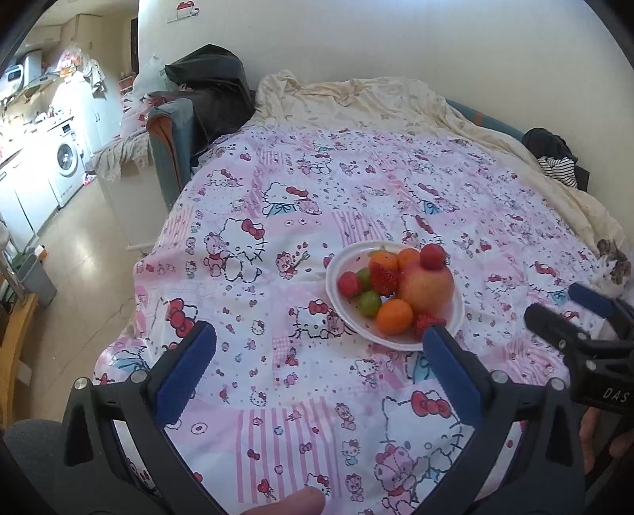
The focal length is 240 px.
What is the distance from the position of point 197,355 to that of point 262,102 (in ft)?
4.558

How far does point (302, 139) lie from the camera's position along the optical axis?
773 millimetres

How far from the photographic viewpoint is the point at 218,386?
7.75 inches

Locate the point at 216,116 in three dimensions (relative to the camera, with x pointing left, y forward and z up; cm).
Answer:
(43.9, 86.2, 59.3)

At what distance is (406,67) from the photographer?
1298 millimetres

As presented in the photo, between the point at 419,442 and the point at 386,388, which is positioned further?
the point at 386,388

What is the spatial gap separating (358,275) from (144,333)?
0.300 meters

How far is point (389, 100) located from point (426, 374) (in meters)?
1.563

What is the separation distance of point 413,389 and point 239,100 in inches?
51.31

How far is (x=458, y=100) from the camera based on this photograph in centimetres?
121.2

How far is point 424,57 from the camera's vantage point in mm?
1220

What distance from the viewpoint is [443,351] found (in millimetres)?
83

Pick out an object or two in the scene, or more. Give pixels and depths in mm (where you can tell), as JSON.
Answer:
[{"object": "white plate", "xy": [340, 265], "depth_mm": 344}, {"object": "cloth", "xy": [277, 237], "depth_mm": 368}, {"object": "cream blanket", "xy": [356, 99], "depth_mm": 1277}, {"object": "large apple", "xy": [427, 287], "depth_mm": 265}, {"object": "washing machine", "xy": [65, 158]}, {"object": "red cherry tomato", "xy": [432, 255], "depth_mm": 273}]

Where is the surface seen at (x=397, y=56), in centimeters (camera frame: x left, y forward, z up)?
(-56.2, 124.4, 140.9)

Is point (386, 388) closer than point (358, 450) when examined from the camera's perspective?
No

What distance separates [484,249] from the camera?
15.62 inches

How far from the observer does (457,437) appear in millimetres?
158
